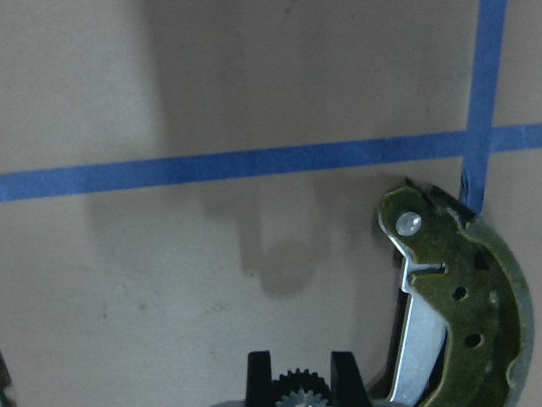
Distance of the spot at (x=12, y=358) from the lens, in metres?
The camera is 0.182 metres from the spot at (x=12, y=358).
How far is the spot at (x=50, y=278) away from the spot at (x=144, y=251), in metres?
I get 0.036 metres.
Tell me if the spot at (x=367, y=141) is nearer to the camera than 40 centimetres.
Yep.
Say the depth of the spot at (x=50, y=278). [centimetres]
It's 17.2 centimetres away.
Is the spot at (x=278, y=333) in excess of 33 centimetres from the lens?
Nope.
